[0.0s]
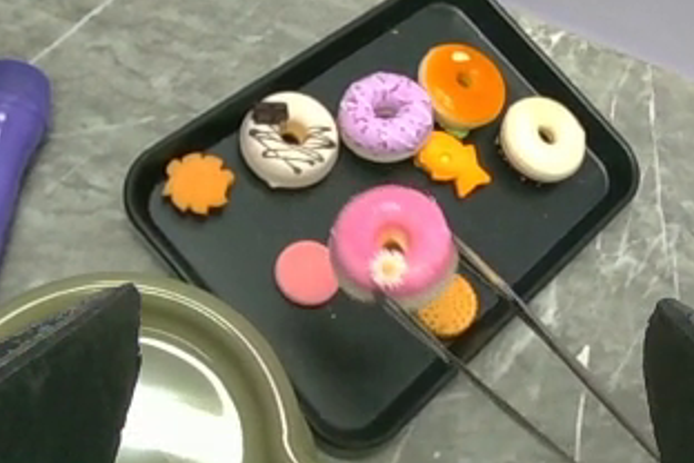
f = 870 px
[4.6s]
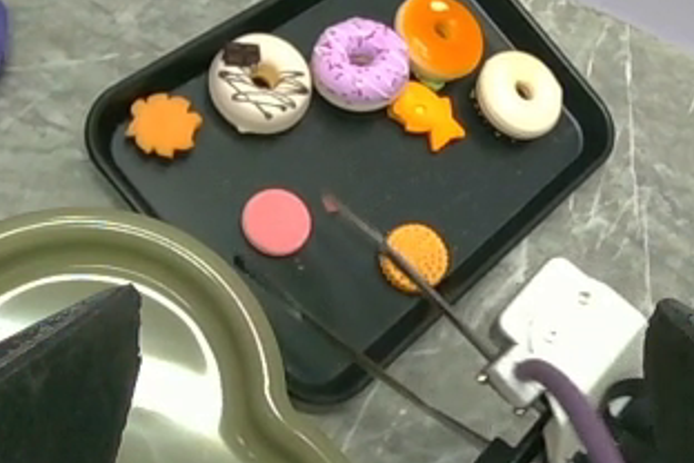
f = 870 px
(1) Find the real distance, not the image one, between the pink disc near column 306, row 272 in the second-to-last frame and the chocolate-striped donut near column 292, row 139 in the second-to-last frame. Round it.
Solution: 9 centimetres
